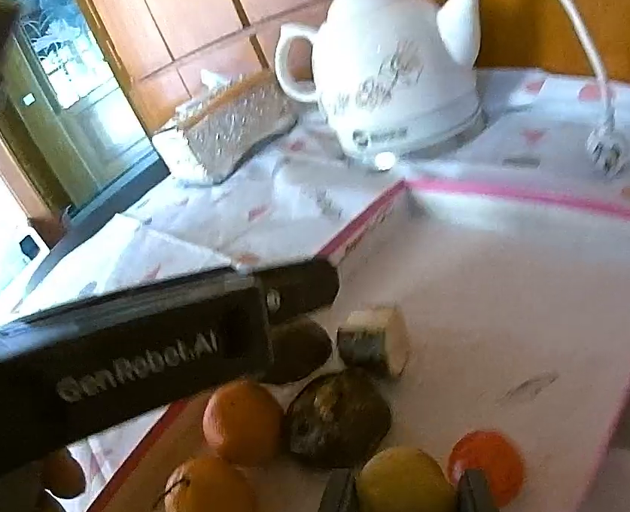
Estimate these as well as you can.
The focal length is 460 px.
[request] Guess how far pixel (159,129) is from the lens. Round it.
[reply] 62 cm.
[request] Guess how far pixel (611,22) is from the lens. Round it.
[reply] 33 cm.
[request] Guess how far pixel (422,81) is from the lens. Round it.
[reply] 37 cm.
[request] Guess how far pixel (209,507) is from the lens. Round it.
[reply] 17 cm.
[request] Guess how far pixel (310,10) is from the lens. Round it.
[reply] 63 cm.
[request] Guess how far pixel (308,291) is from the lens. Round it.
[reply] 15 cm.
